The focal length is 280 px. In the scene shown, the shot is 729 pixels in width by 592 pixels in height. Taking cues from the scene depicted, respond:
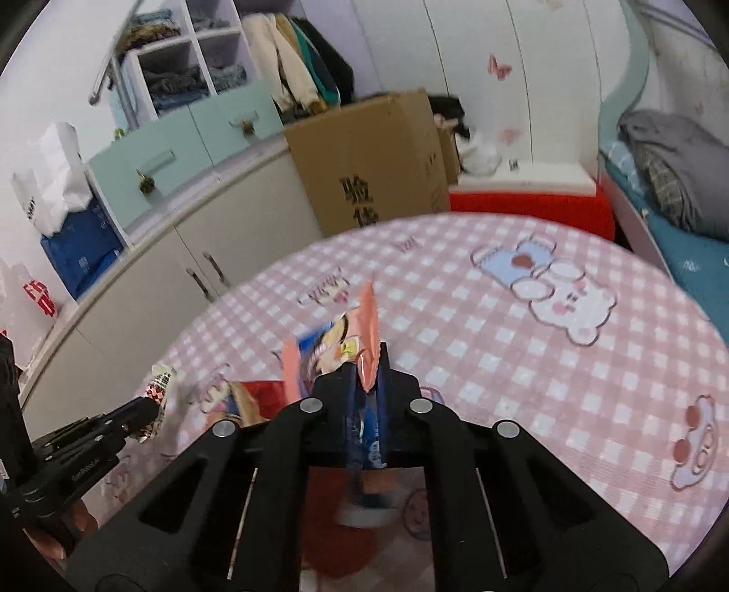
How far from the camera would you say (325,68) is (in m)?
0.94

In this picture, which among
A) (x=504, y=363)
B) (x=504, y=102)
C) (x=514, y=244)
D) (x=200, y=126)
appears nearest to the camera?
(x=504, y=363)

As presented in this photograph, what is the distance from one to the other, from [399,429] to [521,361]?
0.393 ft

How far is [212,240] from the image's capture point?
0.73m

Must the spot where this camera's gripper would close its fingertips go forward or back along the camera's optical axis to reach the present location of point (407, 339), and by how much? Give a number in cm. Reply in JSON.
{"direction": "forward", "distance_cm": 6.8}

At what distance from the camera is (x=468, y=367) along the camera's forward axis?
0.539 feet

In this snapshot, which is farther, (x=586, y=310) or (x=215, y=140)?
(x=215, y=140)

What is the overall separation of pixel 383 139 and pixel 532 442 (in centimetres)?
84.8

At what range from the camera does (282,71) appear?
861 mm

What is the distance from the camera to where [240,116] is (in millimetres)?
818

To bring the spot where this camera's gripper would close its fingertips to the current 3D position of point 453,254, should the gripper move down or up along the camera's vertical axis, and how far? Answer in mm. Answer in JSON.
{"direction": "up", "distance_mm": 61}

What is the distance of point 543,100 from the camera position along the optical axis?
936mm

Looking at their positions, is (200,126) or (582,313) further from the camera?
(200,126)

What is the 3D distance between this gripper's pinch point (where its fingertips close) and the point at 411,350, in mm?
68

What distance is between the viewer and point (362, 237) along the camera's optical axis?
33.0 cm

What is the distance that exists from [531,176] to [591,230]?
0.37m

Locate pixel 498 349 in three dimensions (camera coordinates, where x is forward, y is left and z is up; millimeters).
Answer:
(166, -87, -45)

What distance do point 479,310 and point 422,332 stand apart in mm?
47

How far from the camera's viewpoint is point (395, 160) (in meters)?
0.80

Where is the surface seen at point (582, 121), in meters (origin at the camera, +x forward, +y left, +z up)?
(0.895, -1.060, 0.779)

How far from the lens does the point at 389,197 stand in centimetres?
89.5

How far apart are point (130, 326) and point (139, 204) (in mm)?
343

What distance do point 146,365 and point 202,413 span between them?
586 mm

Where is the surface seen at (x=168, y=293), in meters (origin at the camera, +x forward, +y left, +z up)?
(0.618, 0.526, -0.036)

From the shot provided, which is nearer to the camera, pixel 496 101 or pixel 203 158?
pixel 203 158

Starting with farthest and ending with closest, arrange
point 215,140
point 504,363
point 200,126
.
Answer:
1. point 215,140
2. point 200,126
3. point 504,363

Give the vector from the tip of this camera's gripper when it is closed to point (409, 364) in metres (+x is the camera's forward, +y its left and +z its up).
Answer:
(0.051, -0.028, -0.019)
